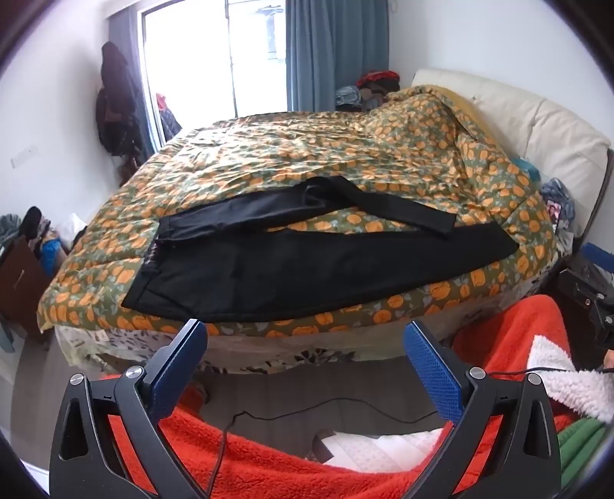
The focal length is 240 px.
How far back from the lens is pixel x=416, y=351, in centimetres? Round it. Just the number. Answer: 9
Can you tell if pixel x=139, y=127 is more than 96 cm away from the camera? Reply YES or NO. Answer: YES
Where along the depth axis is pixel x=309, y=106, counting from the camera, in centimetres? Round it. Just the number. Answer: 205
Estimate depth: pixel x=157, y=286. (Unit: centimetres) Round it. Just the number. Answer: 37
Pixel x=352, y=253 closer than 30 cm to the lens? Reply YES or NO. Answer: NO
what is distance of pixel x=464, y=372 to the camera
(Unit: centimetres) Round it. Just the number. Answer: 6
